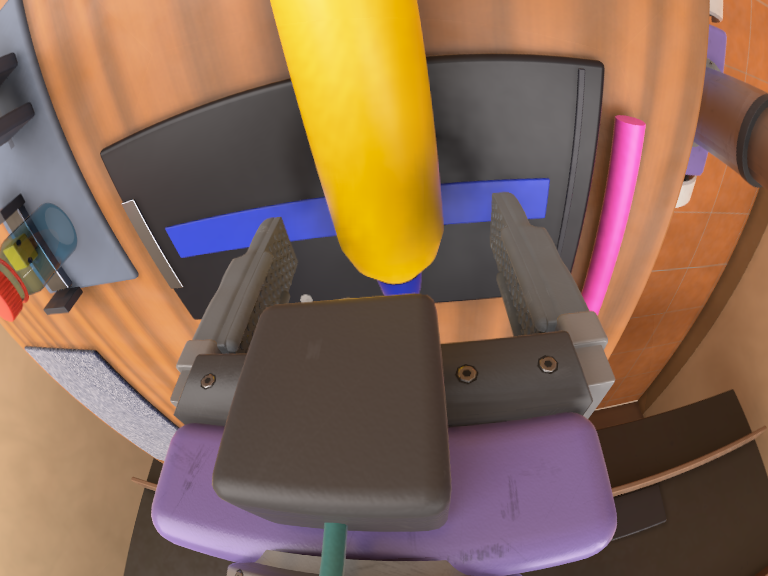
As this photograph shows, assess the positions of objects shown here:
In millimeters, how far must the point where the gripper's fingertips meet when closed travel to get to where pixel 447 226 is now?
52

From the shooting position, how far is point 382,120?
0.348 ft

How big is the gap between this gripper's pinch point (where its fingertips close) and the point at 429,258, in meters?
0.024

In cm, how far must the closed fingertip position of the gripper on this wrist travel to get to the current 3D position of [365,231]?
2.0

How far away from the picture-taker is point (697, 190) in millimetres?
884

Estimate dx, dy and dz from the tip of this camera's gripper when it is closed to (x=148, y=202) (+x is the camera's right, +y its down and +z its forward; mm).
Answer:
(-155, -28, 28)

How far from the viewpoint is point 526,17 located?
4.63 inches

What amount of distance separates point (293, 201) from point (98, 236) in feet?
0.573

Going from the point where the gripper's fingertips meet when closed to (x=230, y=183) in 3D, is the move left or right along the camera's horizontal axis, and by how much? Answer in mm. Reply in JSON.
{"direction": "left", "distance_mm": 89}

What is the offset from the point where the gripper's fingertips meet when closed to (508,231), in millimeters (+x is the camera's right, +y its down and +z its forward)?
(44, 7, -37)

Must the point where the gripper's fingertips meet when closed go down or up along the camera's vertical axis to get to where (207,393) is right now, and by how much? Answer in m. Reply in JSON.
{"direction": "down", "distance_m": 0.053}

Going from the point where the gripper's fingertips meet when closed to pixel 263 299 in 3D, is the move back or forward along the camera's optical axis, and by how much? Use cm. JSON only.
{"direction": "back", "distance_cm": 2.7}

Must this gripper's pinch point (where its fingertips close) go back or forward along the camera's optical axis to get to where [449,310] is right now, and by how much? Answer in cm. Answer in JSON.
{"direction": "forward", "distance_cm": 9.7}

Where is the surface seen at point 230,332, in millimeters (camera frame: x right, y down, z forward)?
(-49, 14, 101)

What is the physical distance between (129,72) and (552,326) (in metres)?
0.238

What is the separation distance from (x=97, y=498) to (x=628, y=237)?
2826 mm

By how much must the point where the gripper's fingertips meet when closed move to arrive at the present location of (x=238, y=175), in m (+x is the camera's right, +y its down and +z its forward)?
(-0.083, -0.035, 0.018)

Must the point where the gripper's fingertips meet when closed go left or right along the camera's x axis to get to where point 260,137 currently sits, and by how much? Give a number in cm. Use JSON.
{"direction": "left", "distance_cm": 6.6}

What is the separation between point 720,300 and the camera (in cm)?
116.0

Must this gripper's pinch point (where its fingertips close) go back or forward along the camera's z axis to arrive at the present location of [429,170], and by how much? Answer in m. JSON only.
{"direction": "back", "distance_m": 0.027}
